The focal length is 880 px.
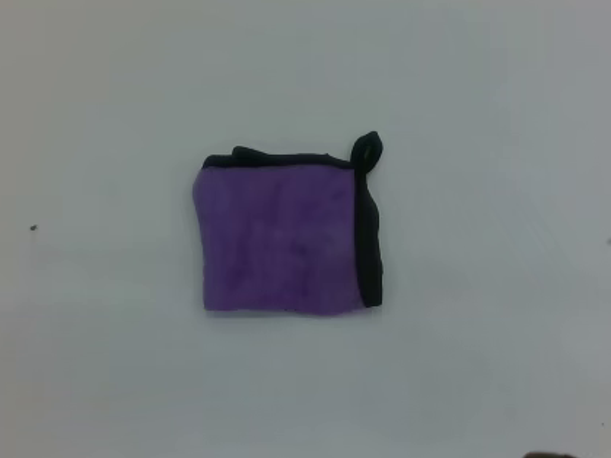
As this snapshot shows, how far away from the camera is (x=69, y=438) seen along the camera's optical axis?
0.497 metres

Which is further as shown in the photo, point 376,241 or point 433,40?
point 433,40

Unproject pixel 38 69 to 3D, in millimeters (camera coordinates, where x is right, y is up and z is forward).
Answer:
(-195, 116, 654)

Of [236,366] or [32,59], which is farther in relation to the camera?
[32,59]

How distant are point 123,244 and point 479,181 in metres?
0.242

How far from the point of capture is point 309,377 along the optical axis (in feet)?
1.716

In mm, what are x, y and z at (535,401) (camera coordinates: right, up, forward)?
(134, -101, 518)

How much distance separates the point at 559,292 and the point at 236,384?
21.0cm

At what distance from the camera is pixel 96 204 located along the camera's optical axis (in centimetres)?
58.8

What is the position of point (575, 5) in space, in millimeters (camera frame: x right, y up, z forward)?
(209, 173, 707)

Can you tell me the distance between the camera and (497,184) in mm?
607

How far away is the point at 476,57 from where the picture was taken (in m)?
0.674

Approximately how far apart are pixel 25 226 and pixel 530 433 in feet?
1.115

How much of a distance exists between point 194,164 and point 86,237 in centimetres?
9.0

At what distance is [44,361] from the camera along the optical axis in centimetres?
52.4

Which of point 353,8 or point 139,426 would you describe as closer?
point 139,426

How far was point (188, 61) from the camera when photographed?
0.662 meters

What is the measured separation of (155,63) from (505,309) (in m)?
0.310

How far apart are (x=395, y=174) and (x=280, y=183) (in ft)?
0.266

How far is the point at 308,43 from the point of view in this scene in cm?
67.7

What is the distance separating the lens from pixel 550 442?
1.653 feet
